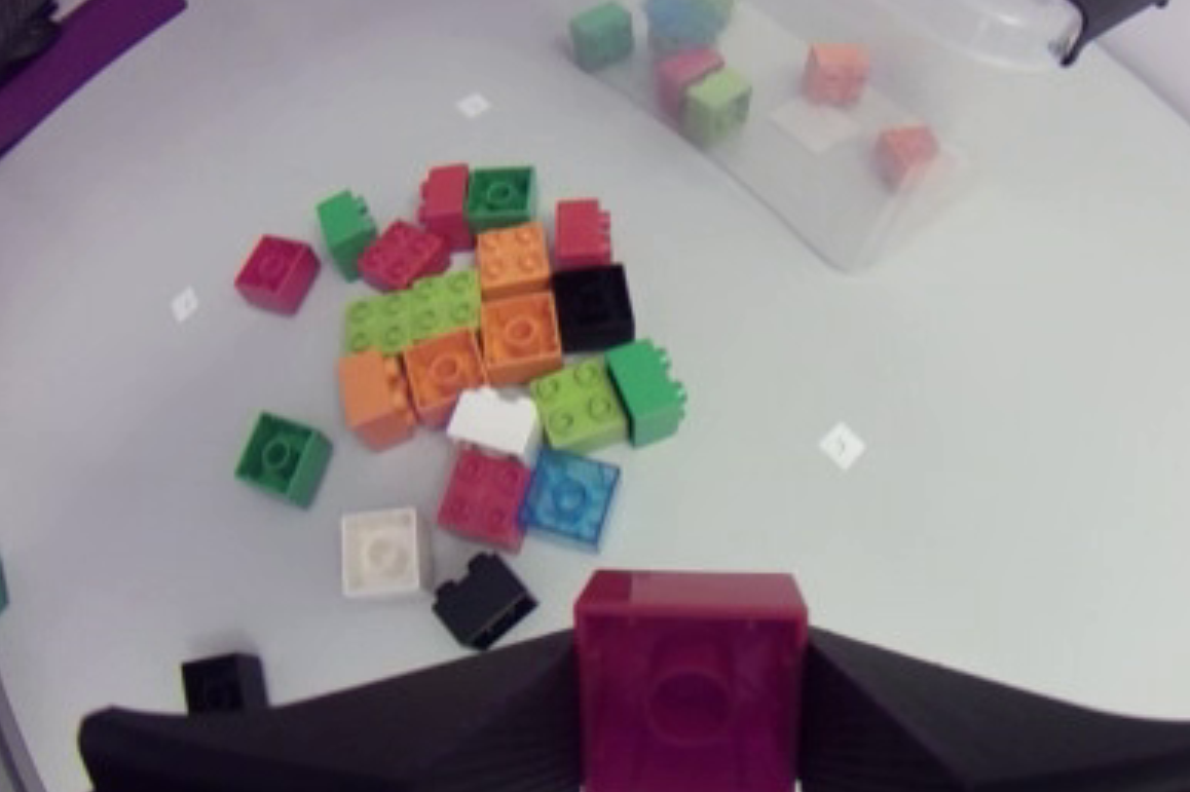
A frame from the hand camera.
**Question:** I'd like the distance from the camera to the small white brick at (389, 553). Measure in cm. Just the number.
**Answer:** 24.7

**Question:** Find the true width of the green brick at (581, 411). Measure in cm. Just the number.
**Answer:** 2.9

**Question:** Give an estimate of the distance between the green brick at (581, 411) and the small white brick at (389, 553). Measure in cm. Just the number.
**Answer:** 9.3

